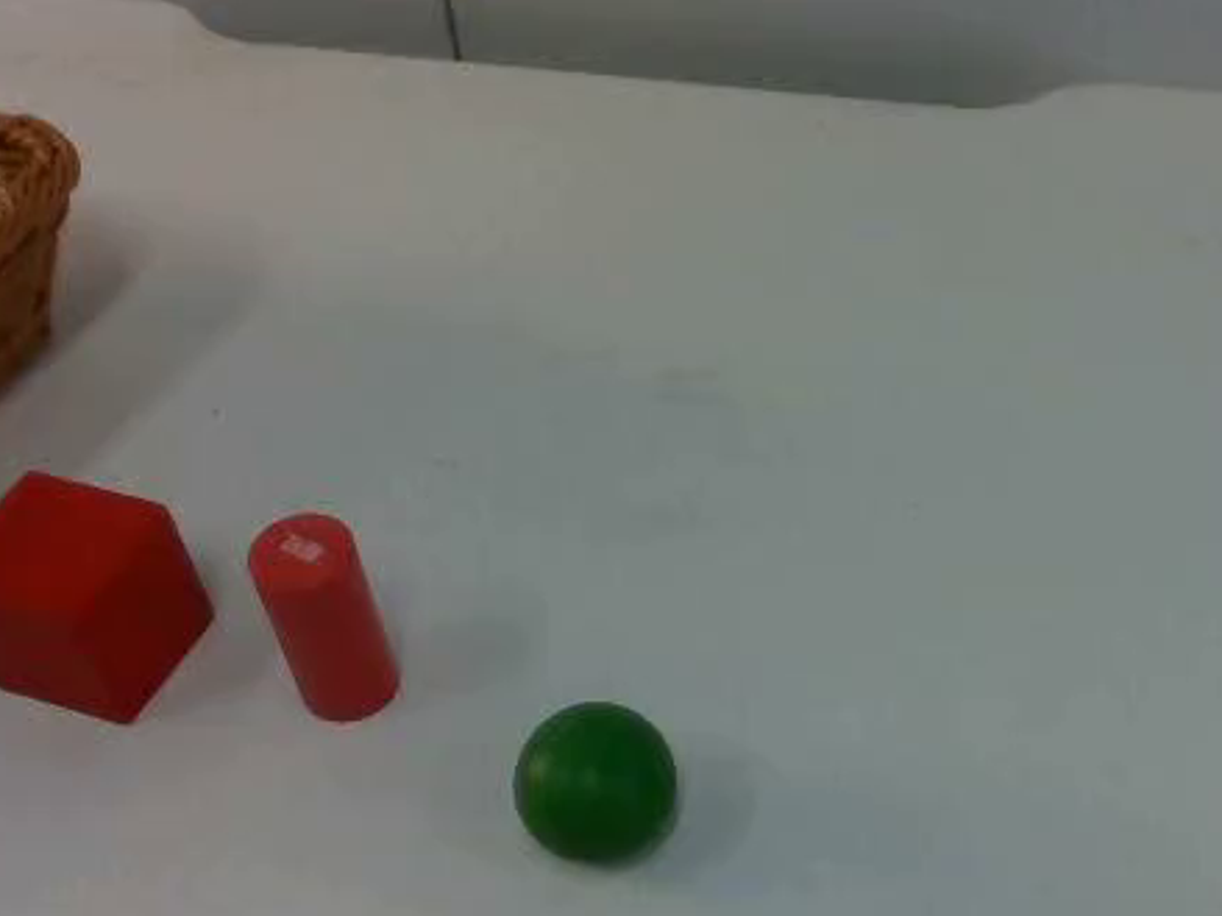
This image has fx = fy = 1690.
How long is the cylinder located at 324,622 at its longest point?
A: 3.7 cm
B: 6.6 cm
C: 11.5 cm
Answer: B
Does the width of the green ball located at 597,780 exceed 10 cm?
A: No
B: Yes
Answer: A
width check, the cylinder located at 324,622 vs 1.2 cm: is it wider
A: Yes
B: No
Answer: A
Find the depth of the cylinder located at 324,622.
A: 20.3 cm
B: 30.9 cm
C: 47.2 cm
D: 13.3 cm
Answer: C
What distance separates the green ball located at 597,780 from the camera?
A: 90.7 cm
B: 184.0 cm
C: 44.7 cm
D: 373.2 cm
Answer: C
